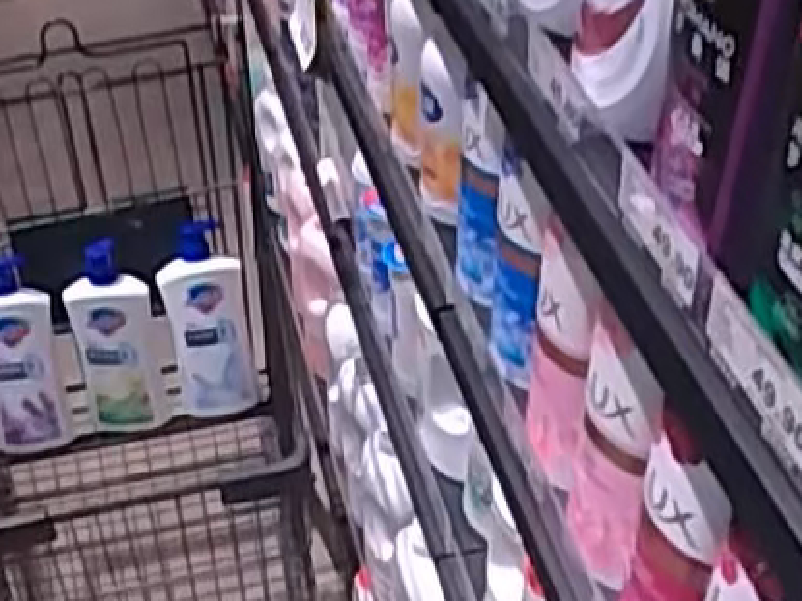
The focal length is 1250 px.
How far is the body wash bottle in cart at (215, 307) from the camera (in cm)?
153.7
